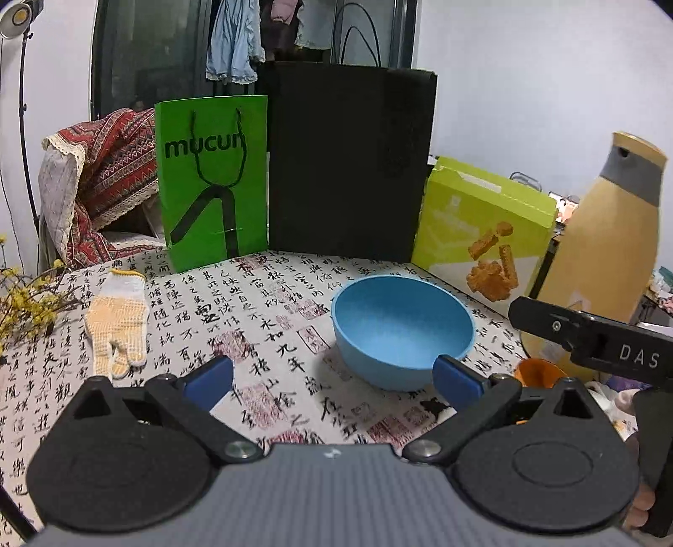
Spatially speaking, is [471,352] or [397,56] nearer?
[471,352]

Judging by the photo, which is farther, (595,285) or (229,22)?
(229,22)

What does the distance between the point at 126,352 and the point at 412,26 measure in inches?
118.30

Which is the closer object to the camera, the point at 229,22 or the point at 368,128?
the point at 368,128

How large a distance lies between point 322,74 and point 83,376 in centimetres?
53.5

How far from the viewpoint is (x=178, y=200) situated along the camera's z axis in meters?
0.431

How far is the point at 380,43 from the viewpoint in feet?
6.660

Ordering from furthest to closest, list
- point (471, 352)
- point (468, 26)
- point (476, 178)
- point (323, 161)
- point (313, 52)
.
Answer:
point (313, 52)
point (468, 26)
point (323, 161)
point (476, 178)
point (471, 352)

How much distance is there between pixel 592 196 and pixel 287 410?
0.421m

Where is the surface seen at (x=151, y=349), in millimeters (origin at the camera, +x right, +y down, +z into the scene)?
(-223, 85, 332)

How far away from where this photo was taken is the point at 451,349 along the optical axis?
0.327m

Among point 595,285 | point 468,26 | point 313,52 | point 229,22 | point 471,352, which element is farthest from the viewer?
point 313,52

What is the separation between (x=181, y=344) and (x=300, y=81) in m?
0.419

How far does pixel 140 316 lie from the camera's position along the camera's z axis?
35.9cm

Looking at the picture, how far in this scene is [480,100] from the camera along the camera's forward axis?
221.2 centimetres

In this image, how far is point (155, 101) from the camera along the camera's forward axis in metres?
1.428

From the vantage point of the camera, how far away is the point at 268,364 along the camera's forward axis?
0.339m

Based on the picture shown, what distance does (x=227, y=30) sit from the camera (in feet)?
5.951

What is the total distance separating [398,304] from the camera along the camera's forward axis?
0.384 metres

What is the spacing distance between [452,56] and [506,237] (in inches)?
112.34

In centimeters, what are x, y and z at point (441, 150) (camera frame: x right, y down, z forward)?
(103.6, -123.7, 270.0)

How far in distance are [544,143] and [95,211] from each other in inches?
111.04

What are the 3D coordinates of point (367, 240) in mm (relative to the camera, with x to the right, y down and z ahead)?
(61, -70, 551)
